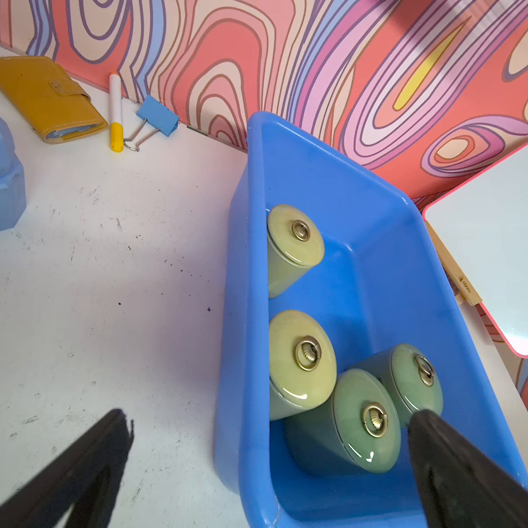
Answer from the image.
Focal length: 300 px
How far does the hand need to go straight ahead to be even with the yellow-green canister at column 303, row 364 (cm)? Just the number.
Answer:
12.2
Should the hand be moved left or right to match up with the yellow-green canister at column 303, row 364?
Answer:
right
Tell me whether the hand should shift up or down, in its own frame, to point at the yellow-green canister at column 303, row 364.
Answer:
down
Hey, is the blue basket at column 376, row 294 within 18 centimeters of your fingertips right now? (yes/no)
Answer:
No.
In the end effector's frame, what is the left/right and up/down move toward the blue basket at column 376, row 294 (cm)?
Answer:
17.8 right and 17.7 down
